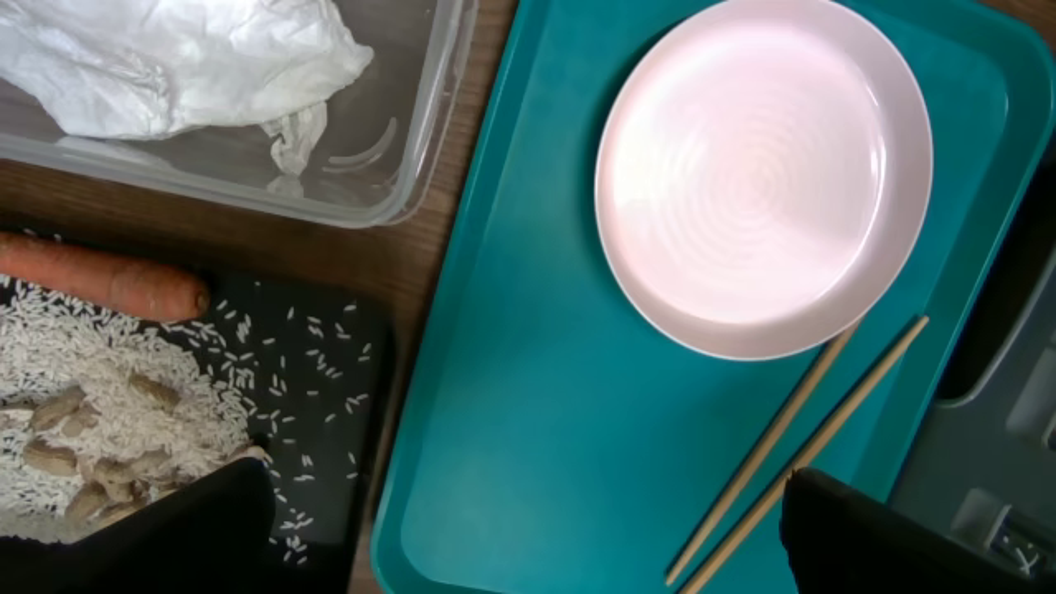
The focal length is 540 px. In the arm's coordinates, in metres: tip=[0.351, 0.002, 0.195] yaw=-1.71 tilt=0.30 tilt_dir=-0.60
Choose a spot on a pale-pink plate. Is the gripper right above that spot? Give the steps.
Pale-pink plate: pixel (763, 174)
Going straight down, the gripper lands at: (476, 293)
Gap right in the image ≈ 0.155 m
Gap up in the image ≈ 0.066 m
Image right, in the arm's axes = (cos(yaw), sin(yaw)) = (cos(-1.71), sin(-1.71)) = (-0.139, -0.990)
Image up, in the arm's axes = (-sin(yaw), cos(yaw)) = (0.990, -0.139)
Move = gap right × image right + gap up × image up = 0.155 × (-0.139, -0.990) + 0.066 × (0.990, -0.139) = (0.044, -0.163) m
Goal = tip + move = (0.351, 0.002) + (0.044, -0.163) = (0.395, -0.161) m
Length of the move = √(0.044² + (-0.163)²) = 0.169 m
Lined up (within 0.02 m)? 0.169 ≥ 0.02, so no
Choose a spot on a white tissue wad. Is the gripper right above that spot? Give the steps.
White tissue wad: pixel (182, 66)
Going straight down, the gripper lands at: (476, 293)
Gap right in the image ≈ -0.122 m
Gap up in the image ≈ 0.103 m
Image right, in the arm's axes = (cos(yaw), sin(yaw)) = (cos(-1.71), sin(-1.71)) = (-0.139, -0.990)
Image up, in the arm's axes = (-sin(yaw), cos(yaw)) = (0.990, -0.139)
Move = gap right × image right + gap up × image up = -0.122 × (-0.139, -0.990) + 0.103 × (0.990, -0.139) = (0.119, 0.106) m
Goal = tip + move = (0.351, 0.002) + (0.119, 0.106) = (0.470, 0.108) m
Length of the move = √(0.119² + 0.106²) = 0.159 m
Lined up (within 0.02 m)? 0.159 ≥ 0.02, so no
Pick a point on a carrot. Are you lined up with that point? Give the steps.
Carrot: pixel (99, 276)
Going straight down, the gripper lands at: (476, 293)
Gap right in the image ≈ -0.174 m
Gap up in the image ≈ 0.014 m
Image right, in the arm's axes = (cos(yaw), sin(yaw)) = (cos(-1.71), sin(-1.71)) = (-0.139, -0.990)
Image up, in the arm's axes = (-sin(yaw), cos(yaw)) = (0.990, -0.139)
Move = gap right × image right + gap up × image up = -0.174 × (-0.139, -0.990) + 0.014 × (0.990, -0.139) = (0.038, 0.170) m
Goal = tip + move = (0.351, 0.002) + (0.038, 0.170) = (0.389, 0.172) m
Length of the move = √(0.038² + 0.170²) = 0.174 m
Lined up (within 0.02 m)? 0.174 ≥ 0.02, so no
